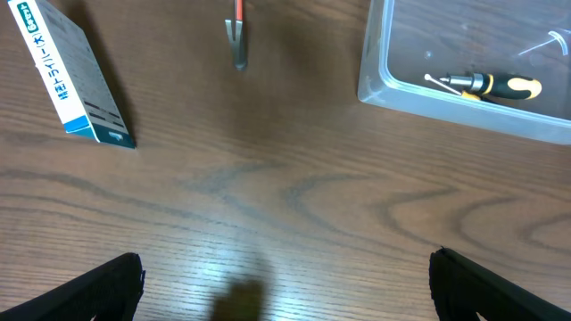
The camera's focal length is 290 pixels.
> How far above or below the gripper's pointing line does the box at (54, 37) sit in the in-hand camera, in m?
0.059 m up
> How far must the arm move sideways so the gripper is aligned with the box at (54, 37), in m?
0.206 m to the left
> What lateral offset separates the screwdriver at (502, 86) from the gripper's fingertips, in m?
0.264 m to the right
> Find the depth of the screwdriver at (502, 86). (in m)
Approx. 0.352 m
